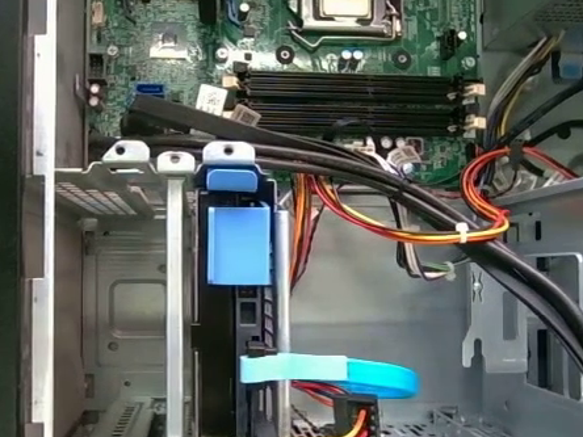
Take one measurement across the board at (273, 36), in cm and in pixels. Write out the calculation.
Physical span ≈ 24.5 cm
Endpoints: (88, 36), (475, 36)
Span in the image = 475 − 88 = 387 px
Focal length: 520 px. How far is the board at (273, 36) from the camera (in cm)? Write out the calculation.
Distance from the camera = focal length × physical span ÷ span in the image = 520 × 24.5 ÷ 387 = 32.9 cm
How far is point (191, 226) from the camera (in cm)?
18.0
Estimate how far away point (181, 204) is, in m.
0.18
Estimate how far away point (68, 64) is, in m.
0.27
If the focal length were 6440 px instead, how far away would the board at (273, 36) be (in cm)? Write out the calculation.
Distance from the camera = focal length × physical span ÷ span in the image = 6440 × 24.5 ÷ 387 = 407.7 cm
